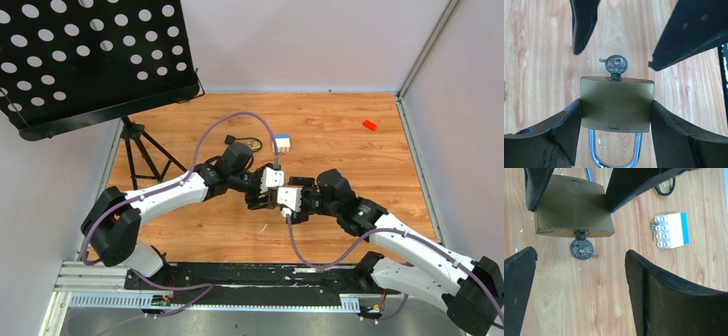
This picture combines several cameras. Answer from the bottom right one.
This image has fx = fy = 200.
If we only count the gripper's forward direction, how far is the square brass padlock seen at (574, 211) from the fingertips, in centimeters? It's 2.5 centimeters.
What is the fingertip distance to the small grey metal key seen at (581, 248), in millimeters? The small grey metal key seen at (581, 248) is 3 millimeters away.
